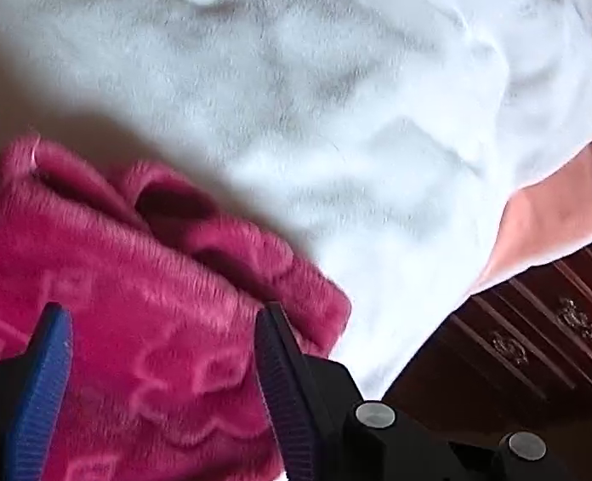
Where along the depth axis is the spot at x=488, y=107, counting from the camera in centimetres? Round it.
~36 centimeters.
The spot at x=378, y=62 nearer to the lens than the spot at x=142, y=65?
No.
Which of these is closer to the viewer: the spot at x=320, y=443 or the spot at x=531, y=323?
The spot at x=320, y=443.
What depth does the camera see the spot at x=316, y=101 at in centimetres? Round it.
~27 centimeters.
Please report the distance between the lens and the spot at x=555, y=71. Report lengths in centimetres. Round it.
~37 centimeters.
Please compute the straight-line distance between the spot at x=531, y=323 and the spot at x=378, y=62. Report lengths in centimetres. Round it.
~59 centimeters.
